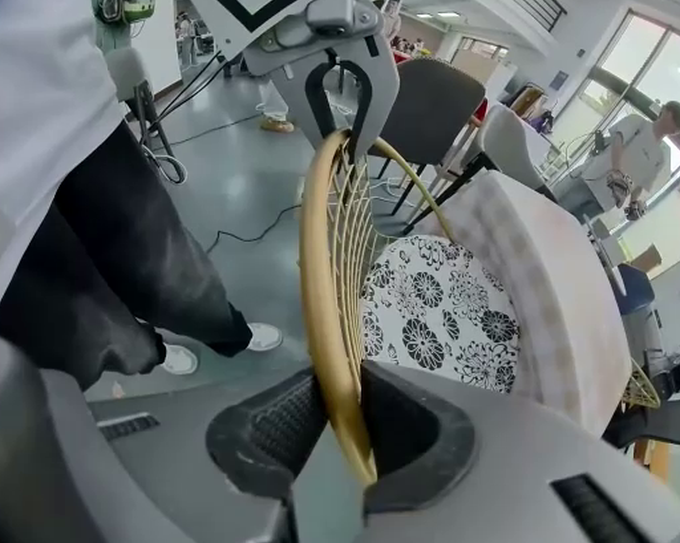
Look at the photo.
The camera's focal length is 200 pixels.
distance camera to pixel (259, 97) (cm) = 157.6
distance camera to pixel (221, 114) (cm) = 132.4
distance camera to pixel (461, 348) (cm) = 37.3
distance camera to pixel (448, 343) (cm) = 37.4
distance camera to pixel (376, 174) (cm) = 131.6
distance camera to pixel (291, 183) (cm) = 111.2
